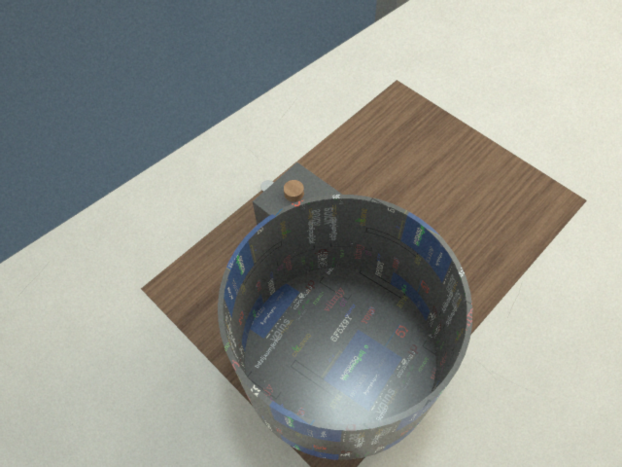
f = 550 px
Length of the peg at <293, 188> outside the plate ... 1.1 centimetres
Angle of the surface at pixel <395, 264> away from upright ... 0 degrees
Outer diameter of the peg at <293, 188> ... 2.2 centimetres
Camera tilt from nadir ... 31 degrees
